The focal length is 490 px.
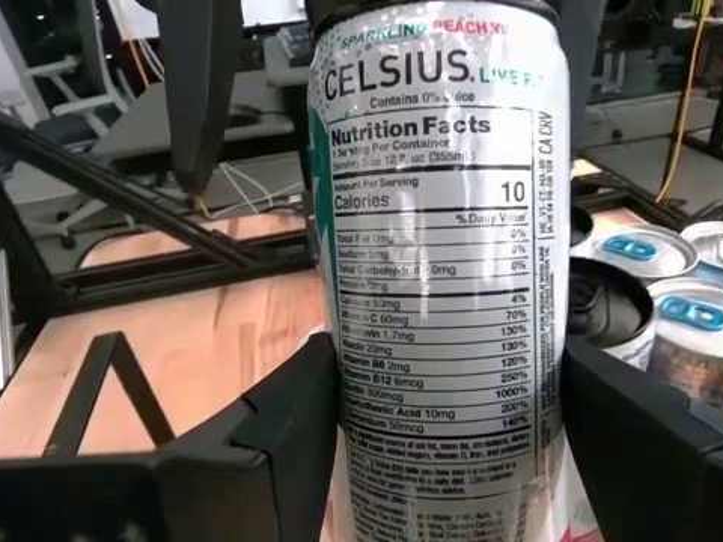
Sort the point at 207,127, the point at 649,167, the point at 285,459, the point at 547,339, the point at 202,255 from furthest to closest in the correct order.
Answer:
the point at 649,167 → the point at 202,255 → the point at 207,127 → the point at 547,339 → the point at 285,459

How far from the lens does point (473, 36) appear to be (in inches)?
3.14

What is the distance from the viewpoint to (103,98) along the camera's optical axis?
2.420 meters

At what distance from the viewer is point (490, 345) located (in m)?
0.084

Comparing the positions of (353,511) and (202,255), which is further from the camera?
(202,255)

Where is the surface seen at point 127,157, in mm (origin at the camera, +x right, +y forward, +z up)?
(-409, 904, 200)

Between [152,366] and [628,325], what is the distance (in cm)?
44.4

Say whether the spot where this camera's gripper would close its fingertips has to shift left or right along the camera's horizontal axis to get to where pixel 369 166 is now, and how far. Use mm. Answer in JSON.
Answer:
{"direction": "left", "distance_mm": 21}

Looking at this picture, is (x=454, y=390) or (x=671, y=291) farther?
(x=671, y=291)

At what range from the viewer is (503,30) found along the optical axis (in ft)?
0.263

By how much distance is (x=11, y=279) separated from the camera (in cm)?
54.6

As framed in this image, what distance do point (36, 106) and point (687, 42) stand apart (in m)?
3.409

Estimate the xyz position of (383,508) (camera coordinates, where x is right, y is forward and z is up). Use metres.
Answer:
(0.004, 0.093, -0.045)

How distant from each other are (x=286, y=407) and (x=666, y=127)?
3.930 metres

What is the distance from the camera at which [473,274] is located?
8.3cm

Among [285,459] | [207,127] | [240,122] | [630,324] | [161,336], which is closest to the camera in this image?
[285,459]

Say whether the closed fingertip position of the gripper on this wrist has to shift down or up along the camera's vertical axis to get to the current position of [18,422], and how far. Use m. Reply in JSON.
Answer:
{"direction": "down", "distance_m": 0.111}

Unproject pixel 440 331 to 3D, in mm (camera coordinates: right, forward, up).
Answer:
(14, 84, -11)

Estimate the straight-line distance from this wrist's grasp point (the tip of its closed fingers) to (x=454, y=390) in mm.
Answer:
24

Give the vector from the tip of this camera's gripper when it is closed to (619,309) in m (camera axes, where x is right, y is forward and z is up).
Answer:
(0.066, 0.052, 0.005)

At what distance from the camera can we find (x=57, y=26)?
9.408 ft

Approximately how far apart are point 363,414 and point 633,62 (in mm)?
4036

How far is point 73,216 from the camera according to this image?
2681 millimetres

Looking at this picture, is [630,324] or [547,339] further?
[630,324]

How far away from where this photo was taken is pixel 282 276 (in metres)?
0.593

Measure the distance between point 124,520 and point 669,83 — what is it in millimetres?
4366

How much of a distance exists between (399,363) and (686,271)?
18.4 cm
